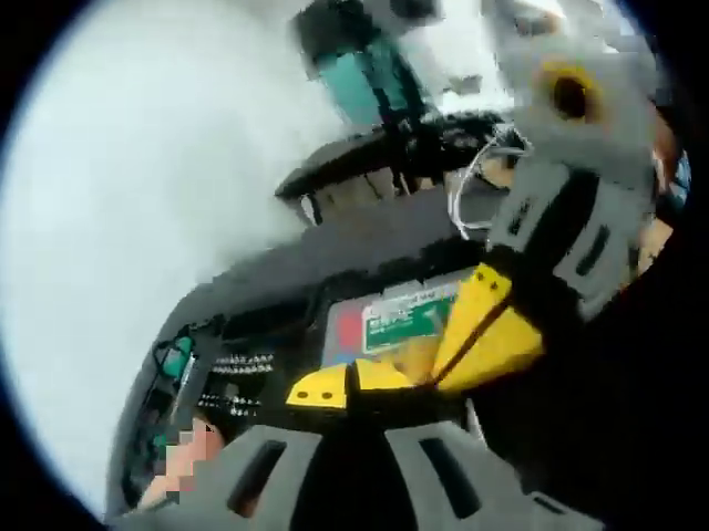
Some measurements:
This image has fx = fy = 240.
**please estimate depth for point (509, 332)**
Approximately 0.076 m.

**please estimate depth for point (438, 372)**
Approximately 0.092 m.

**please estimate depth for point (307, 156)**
Approximately 1.346 m.

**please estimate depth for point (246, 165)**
Approximately 0.829 m.

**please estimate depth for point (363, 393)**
Approximately 0.085 m.

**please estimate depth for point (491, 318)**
Approximately 0.086 m.

